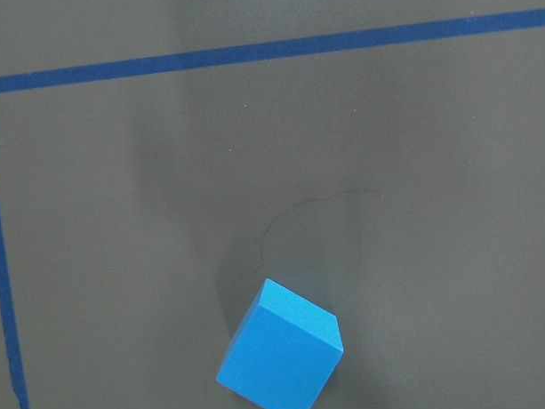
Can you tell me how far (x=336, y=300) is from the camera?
0.260 meters

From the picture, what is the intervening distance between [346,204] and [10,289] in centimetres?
22.9

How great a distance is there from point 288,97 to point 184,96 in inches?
2.54

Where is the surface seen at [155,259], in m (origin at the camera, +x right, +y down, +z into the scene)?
(-0.076, 0.035, 0.265)

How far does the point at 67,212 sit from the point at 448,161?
24.2 cm

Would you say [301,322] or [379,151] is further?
[379,151]

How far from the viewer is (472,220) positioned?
0.250 metres

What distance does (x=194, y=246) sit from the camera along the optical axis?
263mm

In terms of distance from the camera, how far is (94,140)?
26.0 centimetres

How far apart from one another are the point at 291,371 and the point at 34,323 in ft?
0.594

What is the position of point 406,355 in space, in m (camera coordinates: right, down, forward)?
(0.085, 0.095, 0.260)

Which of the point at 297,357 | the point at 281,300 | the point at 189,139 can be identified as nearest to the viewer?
the point at 297,357

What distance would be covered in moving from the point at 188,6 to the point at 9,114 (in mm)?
134

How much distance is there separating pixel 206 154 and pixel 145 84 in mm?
58

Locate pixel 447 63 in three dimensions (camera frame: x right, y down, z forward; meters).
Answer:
(0.104, -0.083, 0.242)

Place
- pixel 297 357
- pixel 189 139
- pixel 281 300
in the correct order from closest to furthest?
1. pixel 297 357
2. pixel 281 300
3. pixel 189 139

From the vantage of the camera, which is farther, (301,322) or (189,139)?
(189,139)

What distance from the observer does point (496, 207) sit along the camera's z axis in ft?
0.813

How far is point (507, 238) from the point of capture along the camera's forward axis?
0.249m

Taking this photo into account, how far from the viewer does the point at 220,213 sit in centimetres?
25.9

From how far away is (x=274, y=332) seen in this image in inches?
8.29

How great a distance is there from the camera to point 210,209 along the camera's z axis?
26.0cm
